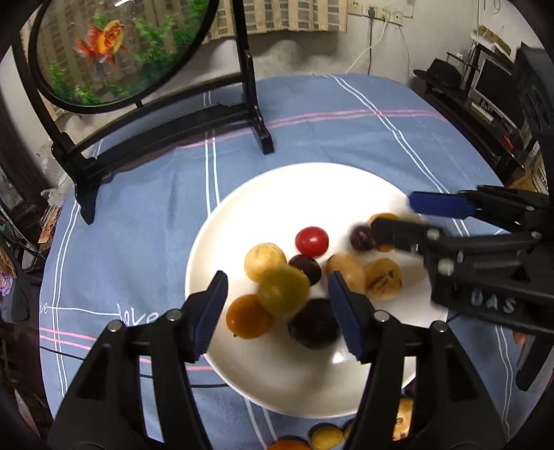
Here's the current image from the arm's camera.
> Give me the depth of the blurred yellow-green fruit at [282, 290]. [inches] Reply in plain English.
In camera coordinates, the blurred yellow-green fruit at [282, 290] has a depth of 5.3 in.
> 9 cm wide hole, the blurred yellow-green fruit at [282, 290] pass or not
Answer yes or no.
yes
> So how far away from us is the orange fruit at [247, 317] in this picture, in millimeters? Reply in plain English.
The camera sees the orange fruit at [247, 317] at a depth of 151 mm.
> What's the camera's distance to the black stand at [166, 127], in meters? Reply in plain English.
The black stand at [166, 127] is at a depth of 0.285 m.
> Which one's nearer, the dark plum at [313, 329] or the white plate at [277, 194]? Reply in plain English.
In this photo, of the dark plum at [313, 329] and the white plate at [277, 194], the one closer to the camera is the dark plum.
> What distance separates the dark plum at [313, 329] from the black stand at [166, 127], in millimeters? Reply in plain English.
The straight-line distance between the dark plum at [313, 329] and the black stand at [166, 127] is 338 mm.
